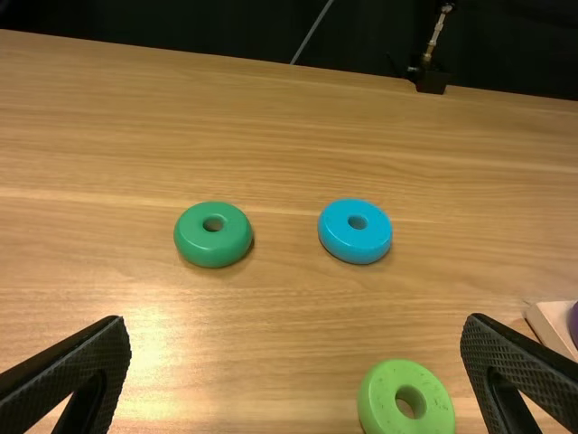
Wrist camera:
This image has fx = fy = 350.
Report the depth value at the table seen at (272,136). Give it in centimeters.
About 40.2 centimetres.
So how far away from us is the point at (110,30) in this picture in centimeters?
About 55.6 centimetres.
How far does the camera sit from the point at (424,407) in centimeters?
About 18.8 centimetres.
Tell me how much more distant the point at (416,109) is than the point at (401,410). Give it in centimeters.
About 32.0 centimetres.
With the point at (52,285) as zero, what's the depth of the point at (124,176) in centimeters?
About 8.8 centimetres.
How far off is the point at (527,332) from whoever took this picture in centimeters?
About 25.4 centimetres.
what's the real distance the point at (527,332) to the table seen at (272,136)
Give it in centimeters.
About 30.0 centimetres.
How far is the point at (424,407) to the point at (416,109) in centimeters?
About 42.9 centimetres.
